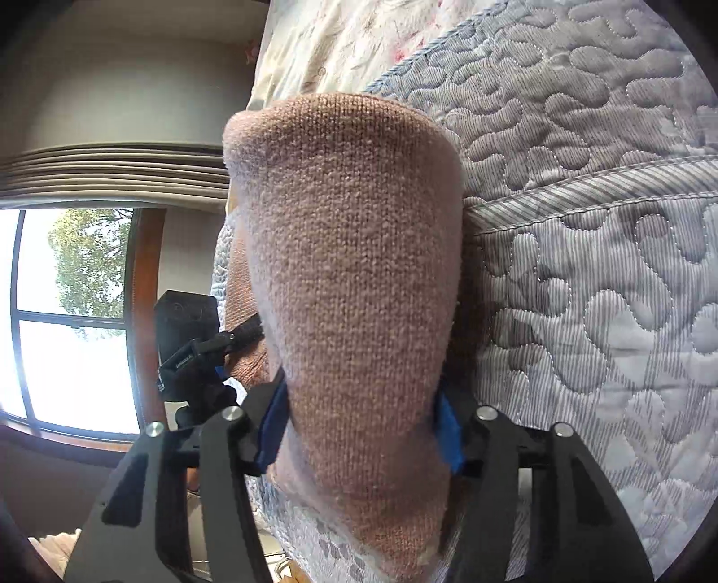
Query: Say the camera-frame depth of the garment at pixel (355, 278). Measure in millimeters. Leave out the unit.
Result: 79
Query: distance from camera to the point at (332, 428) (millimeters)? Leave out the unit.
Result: 86
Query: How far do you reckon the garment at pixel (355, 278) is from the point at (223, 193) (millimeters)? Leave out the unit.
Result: 1252
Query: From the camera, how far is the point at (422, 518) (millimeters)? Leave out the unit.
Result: 90
